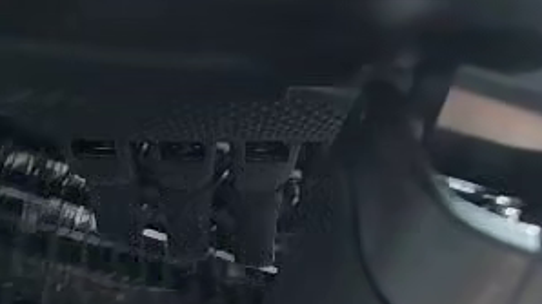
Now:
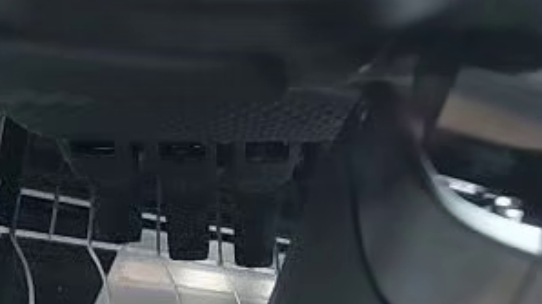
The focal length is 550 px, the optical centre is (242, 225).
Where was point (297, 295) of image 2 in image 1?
on the gripper
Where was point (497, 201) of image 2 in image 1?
on the gripper
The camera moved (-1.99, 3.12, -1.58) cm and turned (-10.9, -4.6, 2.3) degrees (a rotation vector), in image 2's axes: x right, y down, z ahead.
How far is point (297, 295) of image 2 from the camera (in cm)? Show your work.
Match in image 1: it moves with the camera, so can't triangulate
Depth by eye ~ 7.9 cm
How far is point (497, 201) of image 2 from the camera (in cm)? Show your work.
Match in image 1: it moves with the camera, so can't triangulate
Depth by eye ~ 6.6 cm
